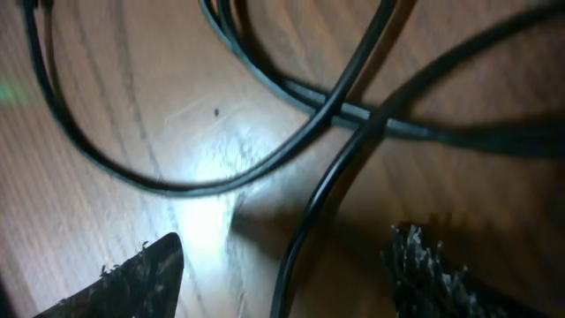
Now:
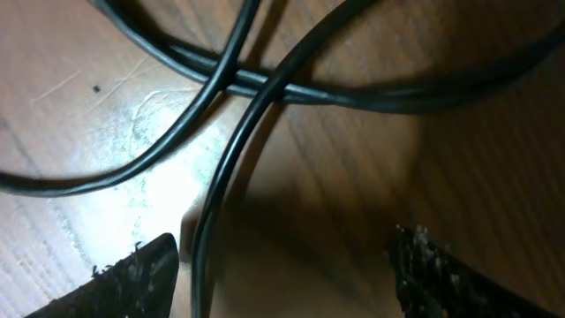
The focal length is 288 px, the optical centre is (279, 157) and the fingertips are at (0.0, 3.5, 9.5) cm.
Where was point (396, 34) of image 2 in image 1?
[504, 77]
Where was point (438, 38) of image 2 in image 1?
[553, 83]
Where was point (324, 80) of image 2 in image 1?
[423, 117]
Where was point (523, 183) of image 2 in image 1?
out of view
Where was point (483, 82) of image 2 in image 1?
out of view
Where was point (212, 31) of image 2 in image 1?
[320, 69]
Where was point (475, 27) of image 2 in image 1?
out of view
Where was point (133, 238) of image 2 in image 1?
[226, 243]
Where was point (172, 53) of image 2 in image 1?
[285, 88]
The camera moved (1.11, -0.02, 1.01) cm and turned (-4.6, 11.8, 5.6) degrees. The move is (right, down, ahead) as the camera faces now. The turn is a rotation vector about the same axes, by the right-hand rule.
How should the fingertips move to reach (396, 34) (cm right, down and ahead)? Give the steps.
Match in image 1: (504, 77)
Lens distortion: small, but there's too little parallax to triangulate reliably
Estimated depth ≈ 8.4 cm
Right of the camera = (x − centre x) × depth ÷ focal length = (396 − 279) × 8.4 ÷ 288 = 3.4 cm
Down from the camera = (y − centre y) × depth ÷ focal length = (34 − 157) × 8.4 ÷ 288 = -3.6 cm
From the fingertips = (right, down, depth) − fingertips = (3.4, -3.6, 8.4) − (0.0, 3.5, 9.5) = (3.4, -7.1, -1.1) cm
If I closed now, would that point be between the fingertips? no
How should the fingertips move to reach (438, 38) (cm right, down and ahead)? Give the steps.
Match in image 1: (553, 83)
Lens distortion: small
Without the rotation = (553, 83) rotated by (4.6, -11.8, -5.6) degrees = (454, 50)
Shift in x = 454 − 438 = 16 px
Pixels from centre = 454 − 279 = 175 px
Depth = (focal length × move right − pixels from centre × move ahead) ÷ shift = (288 × 1.11 − 175 × 1.01) ÷ 16 = (319.68 − 176.75) ÷ 16 = 142.93 ÷ 16 = 8.9 cm
Right of the camera = (x − centre x) × depth ÷ focal length = (438 − 279) × 8.9 ÷ 288 = 4.9 cm
Down from the camera = (y − centre y) × depth ÷ focal length = (38 − 157) × 8.9 ÷ 288 = -3.7 cm
From the fingertips = (right, down, depth) − fingertips = (4.9, -3.7, 8.9) − (0.0, 3.5, 9.5) = (4.9, -7.2, -0.6) cm
If I closed now, would that point be between the fingertips? no
